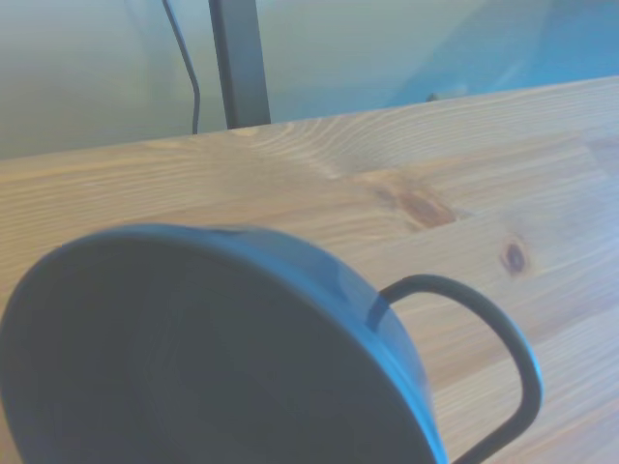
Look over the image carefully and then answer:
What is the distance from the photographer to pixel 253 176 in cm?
32.0

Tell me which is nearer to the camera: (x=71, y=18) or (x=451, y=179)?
(x=451, y=179)

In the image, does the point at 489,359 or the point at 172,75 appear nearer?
the point at 489,359

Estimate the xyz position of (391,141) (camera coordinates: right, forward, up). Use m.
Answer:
(0.052, 0.370, 0.058)

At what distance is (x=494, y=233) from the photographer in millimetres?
360

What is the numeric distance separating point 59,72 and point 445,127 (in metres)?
0.418

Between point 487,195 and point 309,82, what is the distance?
18.72 inches

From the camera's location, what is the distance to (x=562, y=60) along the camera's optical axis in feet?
3.509

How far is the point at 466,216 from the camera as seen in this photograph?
0.360 meters

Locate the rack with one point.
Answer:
(523, 357)

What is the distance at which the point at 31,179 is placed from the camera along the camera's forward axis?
27.5cm

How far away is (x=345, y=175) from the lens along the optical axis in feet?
1.126

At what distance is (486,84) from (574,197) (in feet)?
2.191

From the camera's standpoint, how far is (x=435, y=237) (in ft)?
1.125

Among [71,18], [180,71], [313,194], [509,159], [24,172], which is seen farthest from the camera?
[180,71]

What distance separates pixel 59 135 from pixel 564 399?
1.906ft

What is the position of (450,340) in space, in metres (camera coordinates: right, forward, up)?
(0.074, 0.310, -0.055)

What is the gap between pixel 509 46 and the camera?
0.959m
